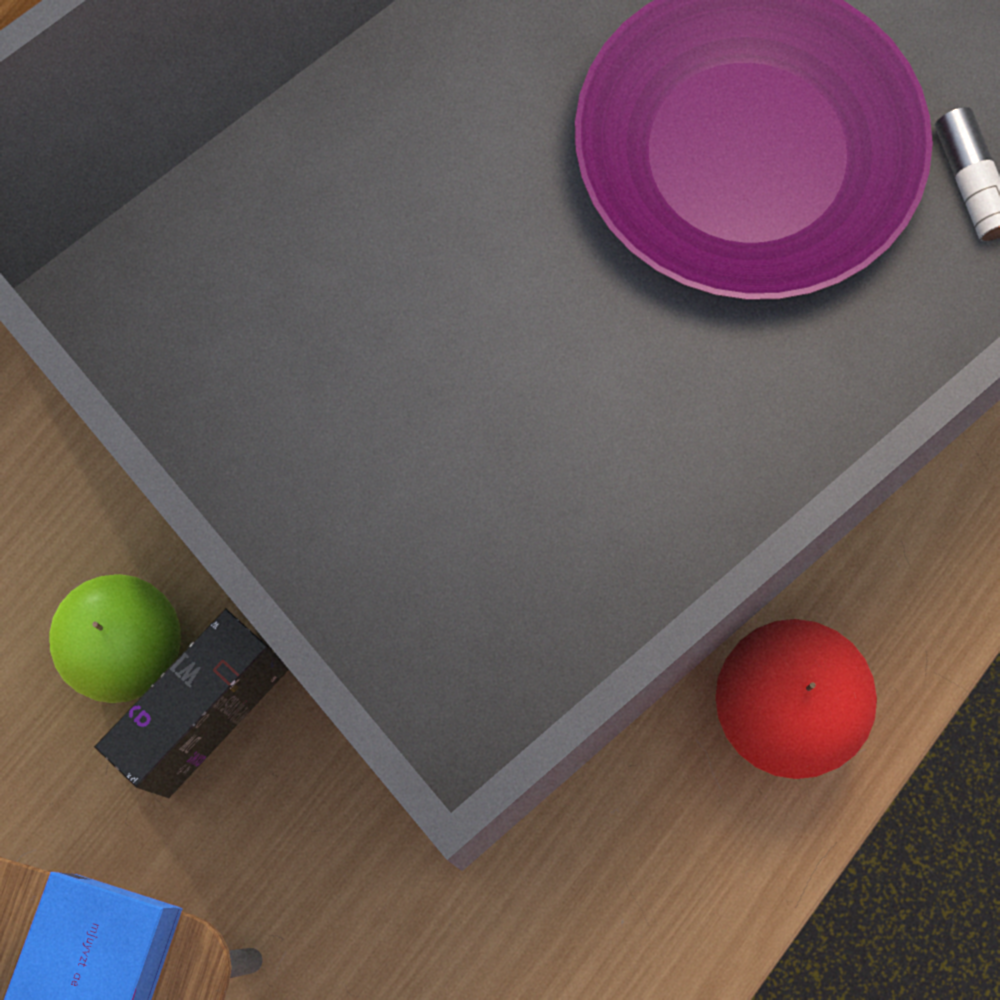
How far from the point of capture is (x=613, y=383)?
820 millimetres

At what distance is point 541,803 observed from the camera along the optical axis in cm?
76.8

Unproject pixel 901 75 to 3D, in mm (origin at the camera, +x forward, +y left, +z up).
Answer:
(838, -215, 227)

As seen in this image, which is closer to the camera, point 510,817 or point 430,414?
point 510,817

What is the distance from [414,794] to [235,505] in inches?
9.96

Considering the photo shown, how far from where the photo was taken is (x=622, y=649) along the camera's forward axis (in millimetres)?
784

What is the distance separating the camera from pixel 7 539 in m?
0.805

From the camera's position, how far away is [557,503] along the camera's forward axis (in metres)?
0.804

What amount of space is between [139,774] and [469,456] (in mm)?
233

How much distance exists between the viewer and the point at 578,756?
67.4 cm

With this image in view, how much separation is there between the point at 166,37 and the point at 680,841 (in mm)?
462

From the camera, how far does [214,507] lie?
2.641 feet

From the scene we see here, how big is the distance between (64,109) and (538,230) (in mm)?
251

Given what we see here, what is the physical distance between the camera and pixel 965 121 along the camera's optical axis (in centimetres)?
83.3

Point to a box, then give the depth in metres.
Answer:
(192, 707), 0.712 metres

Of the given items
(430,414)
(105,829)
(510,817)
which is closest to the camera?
(510,817)

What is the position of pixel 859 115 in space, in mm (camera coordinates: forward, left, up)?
(849, -195, 208)

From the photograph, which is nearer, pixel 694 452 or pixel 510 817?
pixel 510 817
